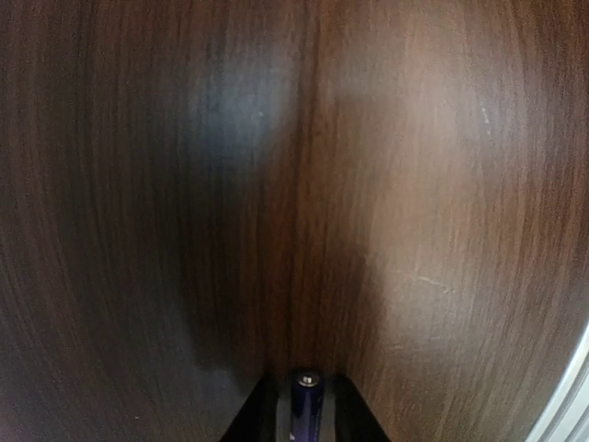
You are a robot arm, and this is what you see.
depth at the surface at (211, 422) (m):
0.10
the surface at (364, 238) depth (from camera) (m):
0.08
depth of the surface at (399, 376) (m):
0.09
